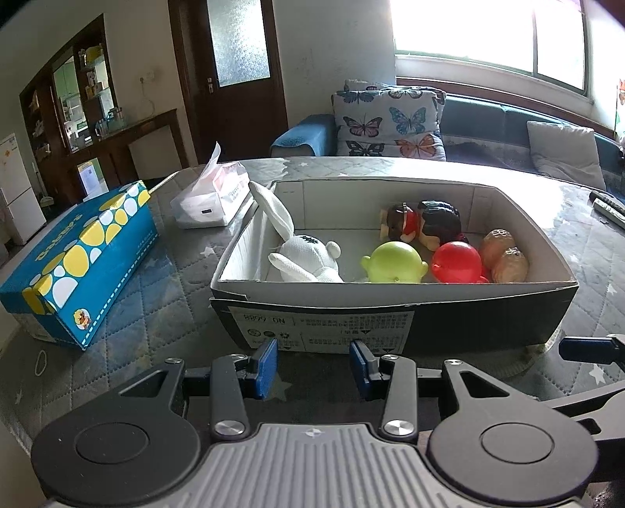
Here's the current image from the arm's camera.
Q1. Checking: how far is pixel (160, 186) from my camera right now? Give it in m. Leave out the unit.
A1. 0.600

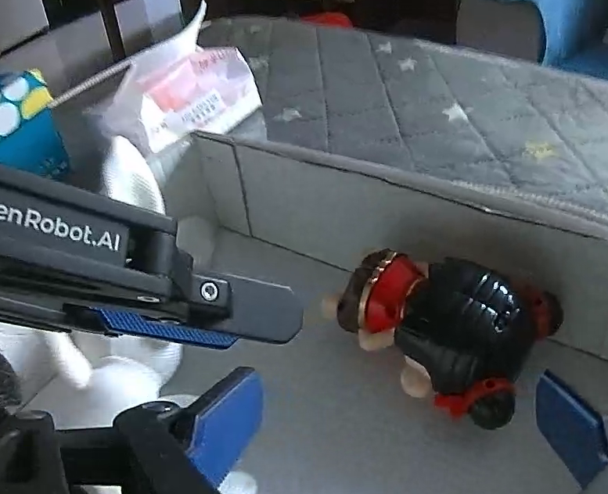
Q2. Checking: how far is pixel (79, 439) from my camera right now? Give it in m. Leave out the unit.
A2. 0.087

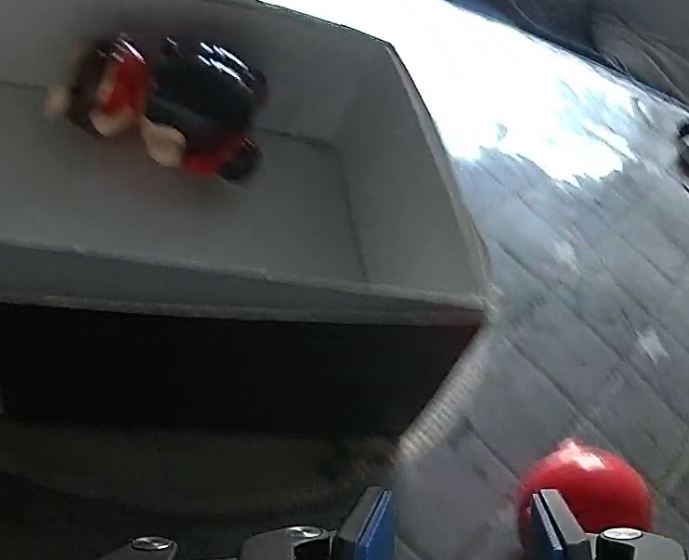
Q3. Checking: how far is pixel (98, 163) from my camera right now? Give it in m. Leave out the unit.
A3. 0.296

